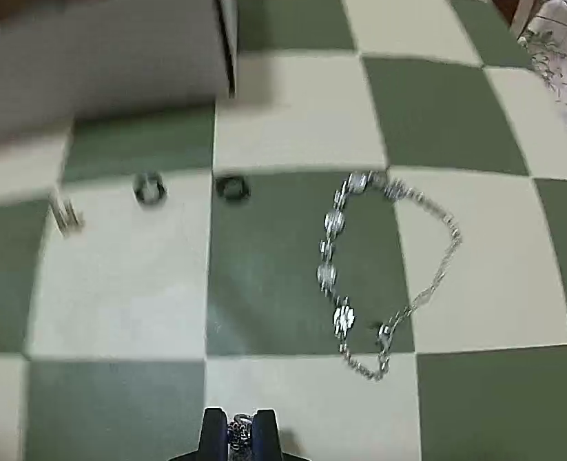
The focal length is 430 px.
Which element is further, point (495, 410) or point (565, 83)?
point (565, 83)

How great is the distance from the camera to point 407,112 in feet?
0.662

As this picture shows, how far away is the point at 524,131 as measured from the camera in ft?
0.656

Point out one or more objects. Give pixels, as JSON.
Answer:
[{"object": "small silver chain", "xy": [239, 444]}, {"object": "silver bracelet", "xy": [379, 273]}]

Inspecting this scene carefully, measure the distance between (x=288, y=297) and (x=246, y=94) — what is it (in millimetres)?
109

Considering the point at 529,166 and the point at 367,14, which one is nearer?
the point at 529,166

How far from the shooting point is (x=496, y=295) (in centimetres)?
15.7

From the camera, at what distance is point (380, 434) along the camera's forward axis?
0.133 metres

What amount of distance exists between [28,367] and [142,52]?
0.147 metres

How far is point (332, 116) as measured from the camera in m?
0.200

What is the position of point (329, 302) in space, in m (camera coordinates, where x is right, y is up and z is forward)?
(0.017, -0.026, 0.156)

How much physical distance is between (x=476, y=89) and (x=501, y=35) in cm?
7.6

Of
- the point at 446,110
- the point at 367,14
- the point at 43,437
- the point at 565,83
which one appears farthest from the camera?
the point at 565,83

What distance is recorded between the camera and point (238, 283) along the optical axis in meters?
0.160

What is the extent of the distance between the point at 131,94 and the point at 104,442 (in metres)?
0.162

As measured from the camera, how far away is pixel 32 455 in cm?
12.7

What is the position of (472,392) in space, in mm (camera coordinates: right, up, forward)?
(72, -57, 139)

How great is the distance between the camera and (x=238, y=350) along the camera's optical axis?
0.485ft
